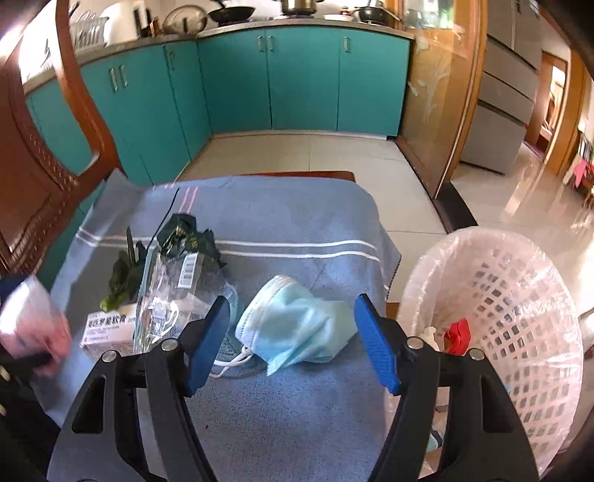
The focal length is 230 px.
(1) Quick one: depth of the small box at x=108, y=329?
Solution: 0.145 m
(2) Can you tell me which is farther away, the pale blue face mask at x=297, y=329 or the dark foil packet at x=182, y=230?
Solution: The dark foil packet
(3) Estimate the camera's range to the bench at x=297, y=408.
Solution: 0.128 m
(4) Tell me how far into the scene the point at x=151, y=176 sits, measured from the camera.
Solution: 0.836 m
(5) Check: the point at x=123, y=188 nearer than 0.6 m to camera?
Solution: Yes
